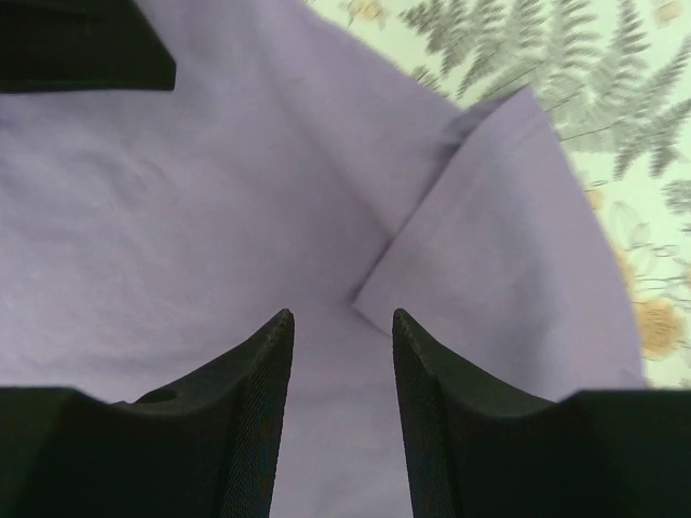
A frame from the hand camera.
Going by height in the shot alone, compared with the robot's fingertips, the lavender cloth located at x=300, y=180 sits higher.
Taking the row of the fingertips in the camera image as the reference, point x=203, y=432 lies below it.
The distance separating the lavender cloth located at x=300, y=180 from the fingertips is 10.3 centimetres.
